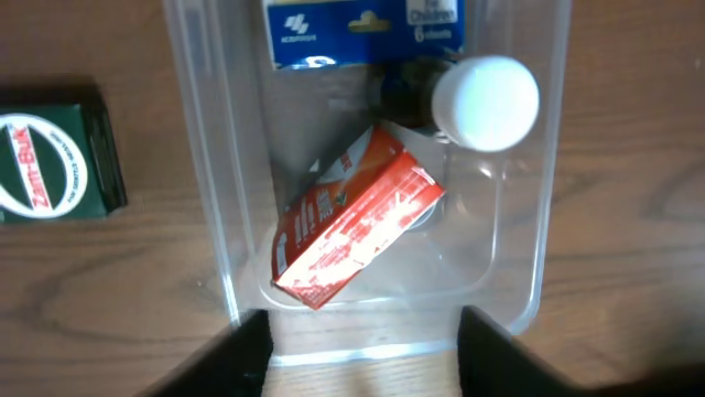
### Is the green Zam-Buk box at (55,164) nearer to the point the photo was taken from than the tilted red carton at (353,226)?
No.

